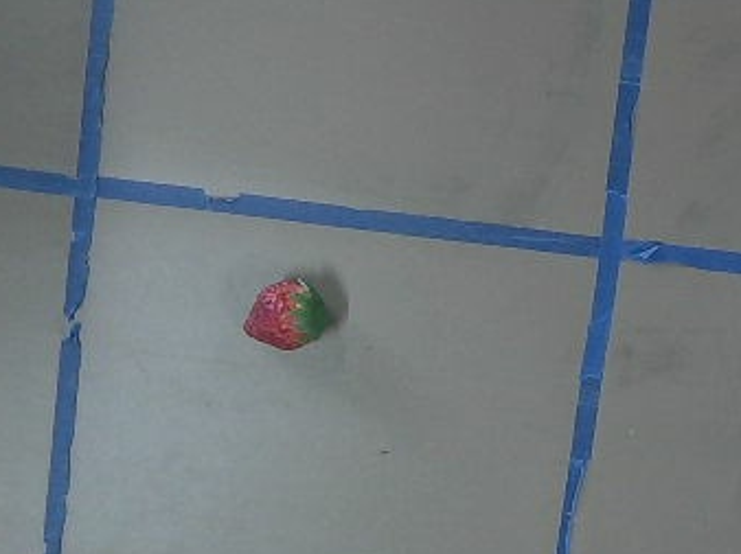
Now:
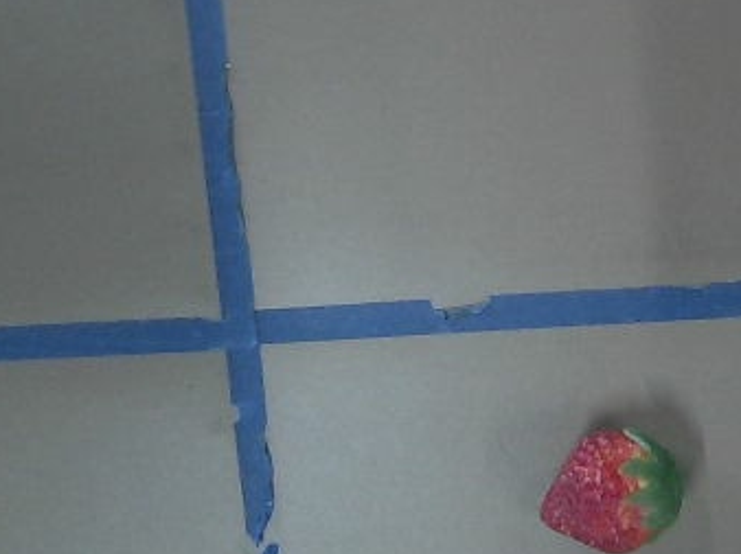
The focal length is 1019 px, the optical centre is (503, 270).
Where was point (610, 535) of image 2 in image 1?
[274, 331]
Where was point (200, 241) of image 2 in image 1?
[73, 129]
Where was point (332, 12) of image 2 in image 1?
[178, 13]
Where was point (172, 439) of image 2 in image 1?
[29, 245]
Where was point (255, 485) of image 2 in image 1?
[74, 283]
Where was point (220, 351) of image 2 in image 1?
[71, 197]
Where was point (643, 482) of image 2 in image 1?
[299, 305]
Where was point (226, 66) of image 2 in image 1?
[110, 31]
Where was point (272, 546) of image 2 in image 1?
[78, 323]
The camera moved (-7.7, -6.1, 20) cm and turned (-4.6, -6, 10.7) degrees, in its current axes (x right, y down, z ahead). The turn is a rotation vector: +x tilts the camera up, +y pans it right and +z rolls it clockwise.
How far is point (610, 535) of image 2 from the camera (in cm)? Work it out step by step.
Same point in image 1: (274, 331)
Lens distortion: small
With the camera's turn undone = (274, 331) rotated by (4.6, 6, -10.7) degrees = (391, 280)
Disparity in y = 280 − 535 = -255 px
Pixels from centre = 280 − 270 = 10 px
Depth = (focal length × move down − pixels from centre × move ahead) ÷ disparity = (1019 × (-6.1) − 10 × 20) ÷ (-255) = (-6215.9 − 200) ÷ (-255) = -6415.9 ÷ (-255) = 25.2 cm
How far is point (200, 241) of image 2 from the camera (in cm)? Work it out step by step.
Same point in image 1: (73, 129)
Lens distortion: small
With the camera's turn undone = (73, 129) rotated by (4.6, 6, -10.7) degrees = (164, 123)
Disparity in y = 123 − 241 = -118 px
Pixels from centre = 123 − 270 = -147 px
Depth = (focal length × move down − pixels from centre × move ahead) ÷ disparity = (1019 × (-6.1) − (-147) × 20) ÷ (-118) = (-6215.9 − (-2940)) ÷ (-118) = -3275.9 ÷ (-118) = 27.8 cm
